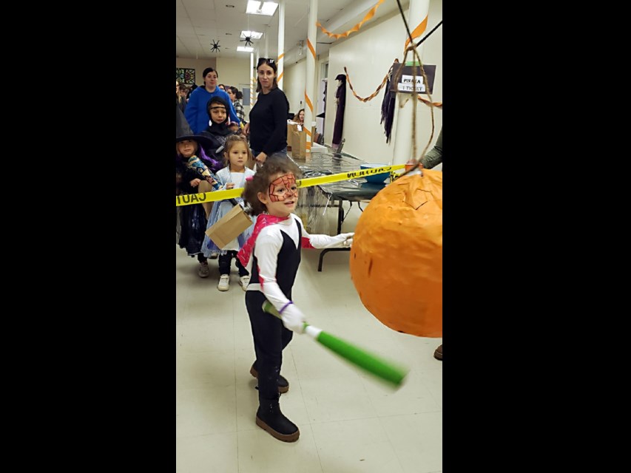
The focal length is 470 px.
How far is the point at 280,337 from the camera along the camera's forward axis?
6.43ft

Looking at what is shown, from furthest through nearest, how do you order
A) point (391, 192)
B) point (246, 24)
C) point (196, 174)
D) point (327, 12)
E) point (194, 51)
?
point (194, 51) > point (246, 24) > point (327, 12) > point (196, 174) > point (391, 192)

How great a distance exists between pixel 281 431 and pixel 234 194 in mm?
1289

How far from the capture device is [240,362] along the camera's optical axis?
2.63m

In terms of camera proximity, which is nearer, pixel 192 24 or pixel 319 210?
pixel 319 210

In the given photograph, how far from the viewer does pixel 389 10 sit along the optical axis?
7579mm

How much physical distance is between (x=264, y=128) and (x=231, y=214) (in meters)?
1.65

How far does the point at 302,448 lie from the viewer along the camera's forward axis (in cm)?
199

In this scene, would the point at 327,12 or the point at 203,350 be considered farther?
the point at 327,12

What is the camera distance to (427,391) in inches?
94.7

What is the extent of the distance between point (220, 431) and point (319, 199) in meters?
2.78

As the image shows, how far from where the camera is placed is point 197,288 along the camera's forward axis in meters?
3.60

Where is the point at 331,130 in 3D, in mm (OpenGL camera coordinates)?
(398, 2723, -12186)

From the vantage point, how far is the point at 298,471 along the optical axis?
6.13 ft

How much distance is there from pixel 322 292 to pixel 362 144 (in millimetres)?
6210

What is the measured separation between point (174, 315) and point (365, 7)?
7534mm

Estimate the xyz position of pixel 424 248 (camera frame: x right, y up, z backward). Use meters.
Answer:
(0.21, -0.02, -0.93)

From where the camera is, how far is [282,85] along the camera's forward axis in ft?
33.1

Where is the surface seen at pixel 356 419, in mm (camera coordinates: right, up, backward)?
(189, -837, -2173)

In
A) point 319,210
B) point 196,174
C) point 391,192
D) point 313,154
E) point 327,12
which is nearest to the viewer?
point 391,192

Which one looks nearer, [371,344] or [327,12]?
[371,344]

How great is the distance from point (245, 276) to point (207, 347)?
95cm

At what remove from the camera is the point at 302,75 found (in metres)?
14.5
